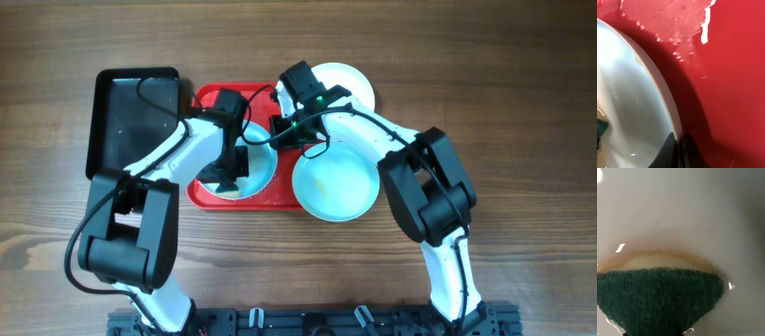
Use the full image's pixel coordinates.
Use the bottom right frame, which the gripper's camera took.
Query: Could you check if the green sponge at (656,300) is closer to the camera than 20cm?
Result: yes
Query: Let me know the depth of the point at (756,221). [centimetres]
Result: around 7.3cm
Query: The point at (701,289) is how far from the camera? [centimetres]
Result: around 7.4cm
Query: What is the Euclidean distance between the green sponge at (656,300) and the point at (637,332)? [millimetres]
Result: around 14mm
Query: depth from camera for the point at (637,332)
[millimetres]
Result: around 72mm
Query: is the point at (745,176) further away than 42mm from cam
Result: yes
